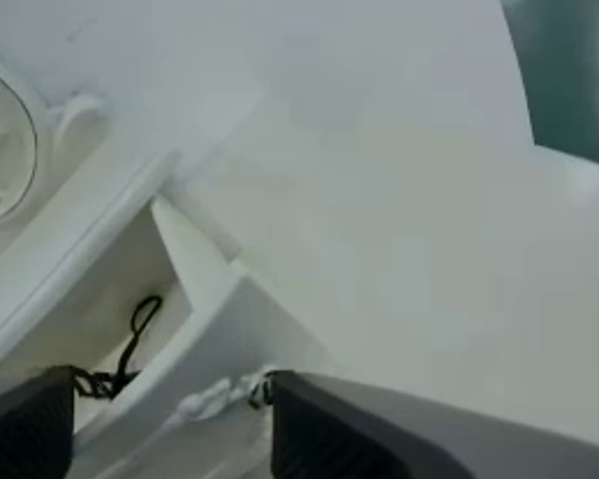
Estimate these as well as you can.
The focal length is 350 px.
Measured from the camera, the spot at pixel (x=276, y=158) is 315 mm away.
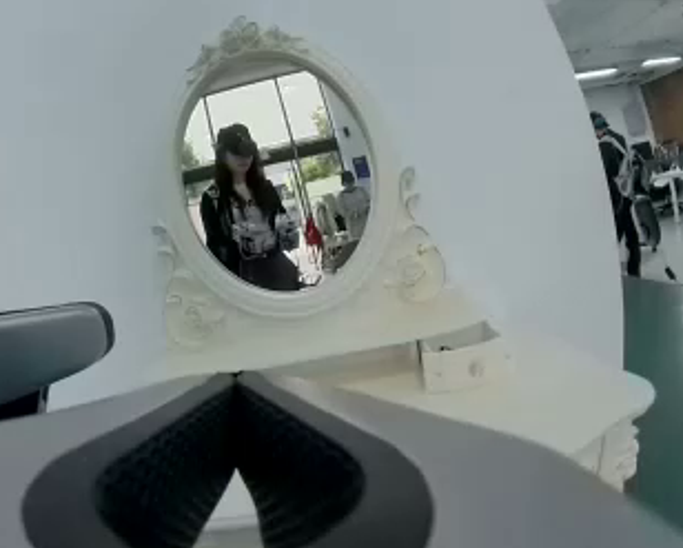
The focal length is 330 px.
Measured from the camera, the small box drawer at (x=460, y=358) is 628 mm away.
